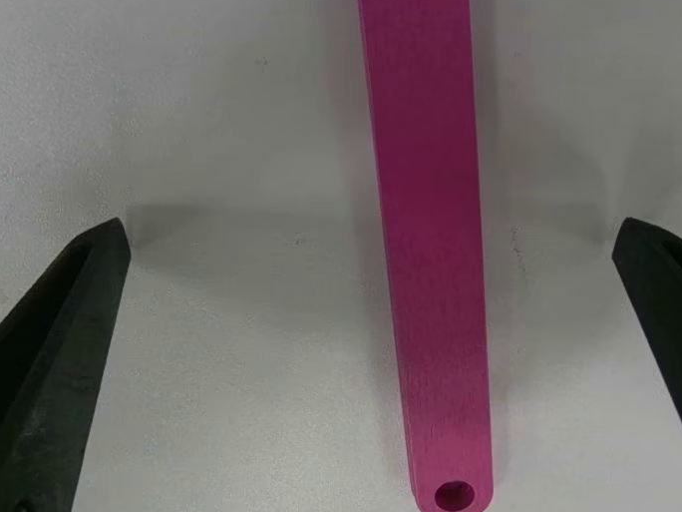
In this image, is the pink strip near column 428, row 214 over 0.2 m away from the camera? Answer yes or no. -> No.
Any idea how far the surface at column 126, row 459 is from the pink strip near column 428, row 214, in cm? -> ~9.0 cm
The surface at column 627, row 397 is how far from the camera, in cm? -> 14.4 cm, roughly.
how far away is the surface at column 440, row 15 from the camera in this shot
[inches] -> Roughly 4.1 in from the viewpoint.
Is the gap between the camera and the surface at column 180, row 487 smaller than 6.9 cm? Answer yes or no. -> No.
